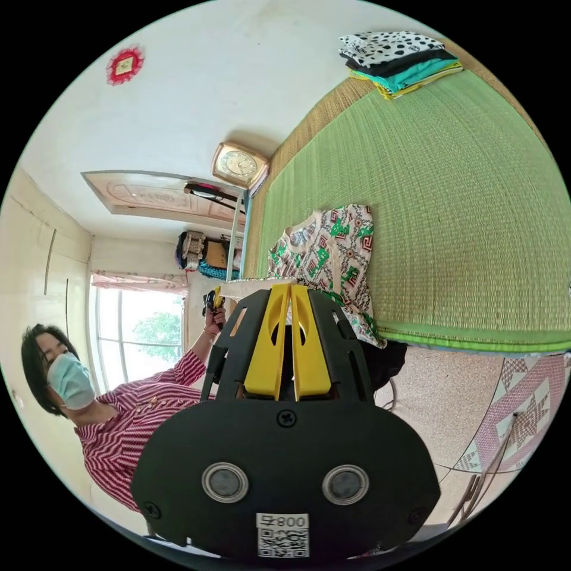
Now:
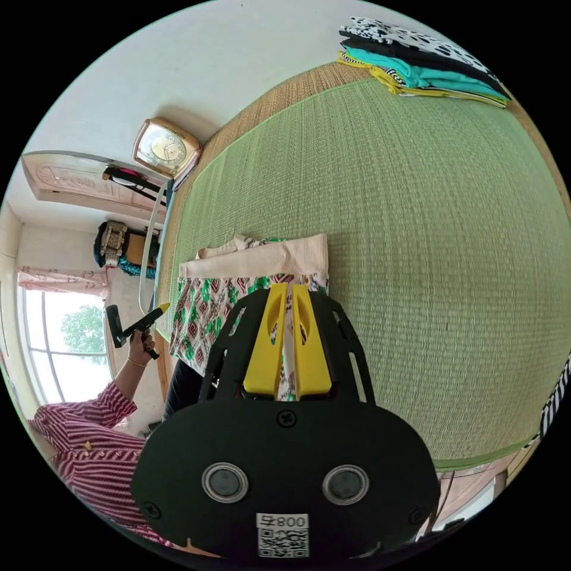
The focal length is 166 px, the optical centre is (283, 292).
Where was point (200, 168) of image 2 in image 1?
[272, 176]
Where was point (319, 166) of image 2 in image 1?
[357, 161]
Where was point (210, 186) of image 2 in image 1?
[286, 188]
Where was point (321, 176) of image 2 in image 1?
[360, 167]
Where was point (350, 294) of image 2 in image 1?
[384, 222]
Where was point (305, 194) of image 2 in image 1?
[353, 179]
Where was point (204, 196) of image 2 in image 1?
[282, 196]
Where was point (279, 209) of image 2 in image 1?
[339, 191]
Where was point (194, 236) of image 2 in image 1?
[278, 224]
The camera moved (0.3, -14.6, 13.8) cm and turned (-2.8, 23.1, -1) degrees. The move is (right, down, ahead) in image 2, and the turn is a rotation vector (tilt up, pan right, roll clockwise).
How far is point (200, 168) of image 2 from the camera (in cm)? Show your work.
Same point in image 1: (272, 176)
Lens distortion: too large to triangulate
Depth by eye ≈ 51.2 cm
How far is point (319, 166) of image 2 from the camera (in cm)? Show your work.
Same point in image 1: (357, 161)
Lens distortion: too large to triangulate
Depth by eye ≈ 20.5 cm
